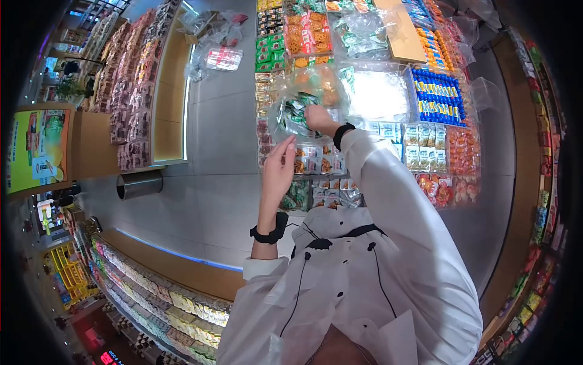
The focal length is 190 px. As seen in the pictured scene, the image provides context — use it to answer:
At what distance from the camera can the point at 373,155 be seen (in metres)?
0.30

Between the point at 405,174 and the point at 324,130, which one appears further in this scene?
the point at 324,130

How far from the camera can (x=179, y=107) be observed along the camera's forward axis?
5.350 ft

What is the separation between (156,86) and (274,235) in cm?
177.4

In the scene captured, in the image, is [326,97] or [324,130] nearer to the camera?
[324,130]

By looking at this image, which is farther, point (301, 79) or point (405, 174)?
point (301, 79)

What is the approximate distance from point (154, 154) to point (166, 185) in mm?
813

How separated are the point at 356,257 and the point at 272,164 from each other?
266 mm

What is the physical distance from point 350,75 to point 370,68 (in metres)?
0.10

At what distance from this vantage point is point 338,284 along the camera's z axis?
0.26 m

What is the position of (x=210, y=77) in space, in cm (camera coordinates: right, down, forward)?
(-84.1, -111.9, 163.1)

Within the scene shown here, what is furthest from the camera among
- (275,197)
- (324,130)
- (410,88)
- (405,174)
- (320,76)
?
(320,76)

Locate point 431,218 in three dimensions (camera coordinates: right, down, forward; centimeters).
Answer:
(19.4, 5.0, 19.6)

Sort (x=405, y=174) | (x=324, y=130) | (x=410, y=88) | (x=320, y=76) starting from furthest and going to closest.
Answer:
1. (x=320, y=76)
2. (x=410, y=88)
3. (x=324, y=130)
4. (x=405, y=174)

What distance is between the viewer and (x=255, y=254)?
0.43 metres

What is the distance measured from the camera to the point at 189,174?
1896 millimetres

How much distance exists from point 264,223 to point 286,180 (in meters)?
0.11

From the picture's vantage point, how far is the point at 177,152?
165.9cm

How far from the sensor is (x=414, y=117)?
53.3cm

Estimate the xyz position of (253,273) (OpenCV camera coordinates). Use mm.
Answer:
(-87, 218, 403)

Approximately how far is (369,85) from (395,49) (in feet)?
0.62

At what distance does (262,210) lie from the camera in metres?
0.41

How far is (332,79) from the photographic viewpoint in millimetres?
645
